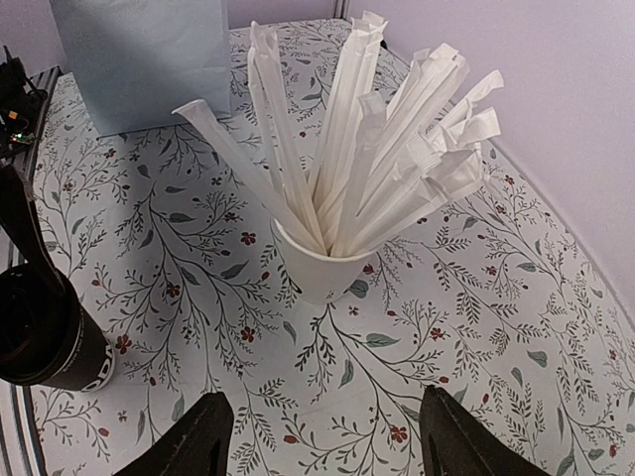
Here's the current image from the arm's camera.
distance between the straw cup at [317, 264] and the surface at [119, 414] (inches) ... 9
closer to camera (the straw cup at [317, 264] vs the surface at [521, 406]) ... straw cup at [317, 264]
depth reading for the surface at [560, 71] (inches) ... 14
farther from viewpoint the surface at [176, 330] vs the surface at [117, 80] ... surface at [117, 80]
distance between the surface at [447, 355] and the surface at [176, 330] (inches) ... 10
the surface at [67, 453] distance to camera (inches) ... 8
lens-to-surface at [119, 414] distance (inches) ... 9
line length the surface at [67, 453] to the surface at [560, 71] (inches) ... 29
